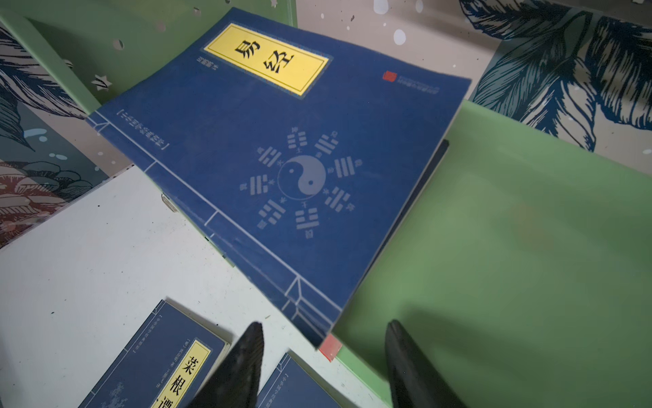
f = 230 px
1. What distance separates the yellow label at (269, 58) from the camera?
Looks like 15.4 centimeters.
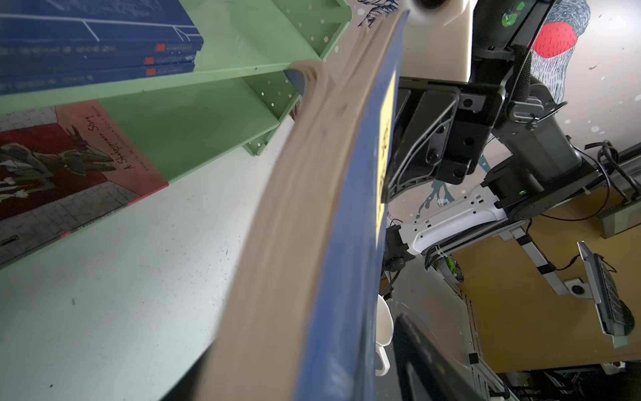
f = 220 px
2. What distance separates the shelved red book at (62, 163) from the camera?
Looks like 21.3 centimeters.
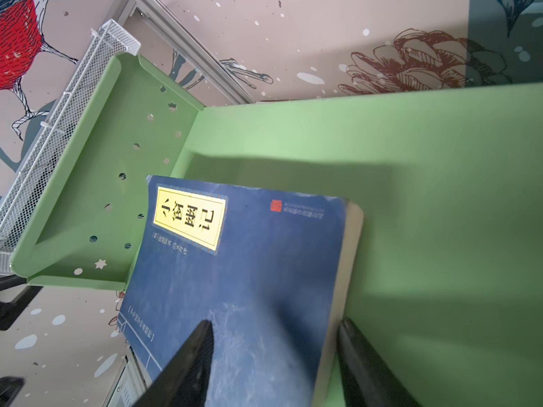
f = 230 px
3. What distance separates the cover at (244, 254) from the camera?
Looks like 12.9 centimeters.
